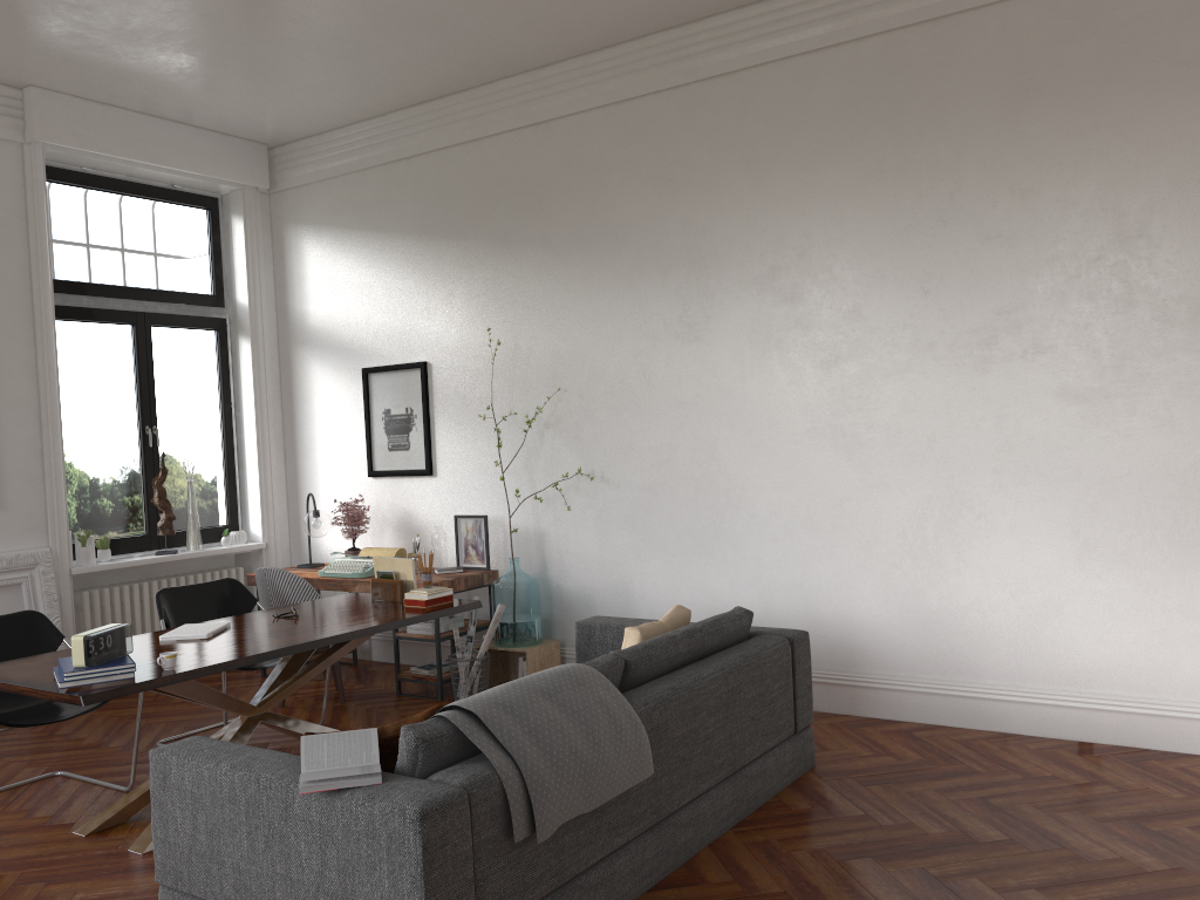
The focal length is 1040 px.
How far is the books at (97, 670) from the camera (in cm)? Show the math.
Opposite edges: (59, 668), (135, 665)
Real size ≈ 30.0 cm
Apparent size = √((135 - 59)² + (668 - 665)²) = 76 px
Depth = focal length × real size / apparent size = 1040 × 30.0 / 76 = 410.5 cm
